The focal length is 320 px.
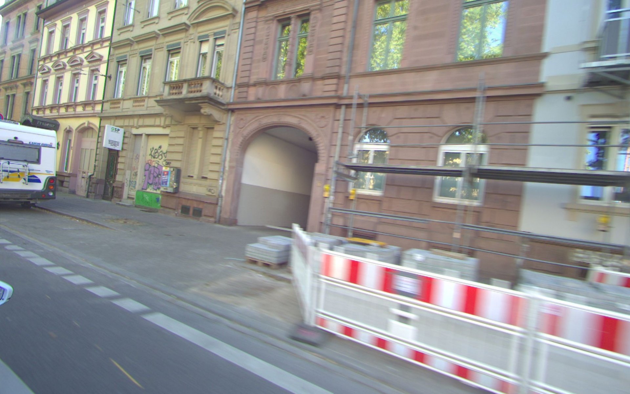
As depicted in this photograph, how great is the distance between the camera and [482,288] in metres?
7.16

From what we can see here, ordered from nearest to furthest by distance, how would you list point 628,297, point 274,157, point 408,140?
point 628,297
point 408,140
point 274,157

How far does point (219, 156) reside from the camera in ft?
42.4

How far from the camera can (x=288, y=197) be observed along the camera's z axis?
15749mm

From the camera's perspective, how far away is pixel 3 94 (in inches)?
1095

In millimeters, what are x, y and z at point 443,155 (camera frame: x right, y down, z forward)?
(3460, -1326, 8790)

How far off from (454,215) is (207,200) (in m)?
9.18

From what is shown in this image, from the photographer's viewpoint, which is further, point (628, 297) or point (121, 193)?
point (121, 193)

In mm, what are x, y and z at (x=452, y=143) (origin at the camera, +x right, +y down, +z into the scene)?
(3791, -1671, 9043)

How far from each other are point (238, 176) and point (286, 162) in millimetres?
3300

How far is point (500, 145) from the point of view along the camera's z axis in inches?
310

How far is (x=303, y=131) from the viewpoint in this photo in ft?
36.2

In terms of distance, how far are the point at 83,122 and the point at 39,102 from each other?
295 inches

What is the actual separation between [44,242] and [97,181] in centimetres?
1262

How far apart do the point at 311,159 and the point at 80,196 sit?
14.5 metres

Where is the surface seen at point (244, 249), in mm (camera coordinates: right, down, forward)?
(-1931, 1128, 8738)

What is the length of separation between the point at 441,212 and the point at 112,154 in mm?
17958

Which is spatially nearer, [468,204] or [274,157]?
[468,204]

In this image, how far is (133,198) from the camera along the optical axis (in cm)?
1660

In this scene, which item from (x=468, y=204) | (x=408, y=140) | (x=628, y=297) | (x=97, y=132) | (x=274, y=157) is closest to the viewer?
(x=628, y=297)

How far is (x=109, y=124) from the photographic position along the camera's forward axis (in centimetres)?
1769

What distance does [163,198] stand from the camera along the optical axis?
14.7 m
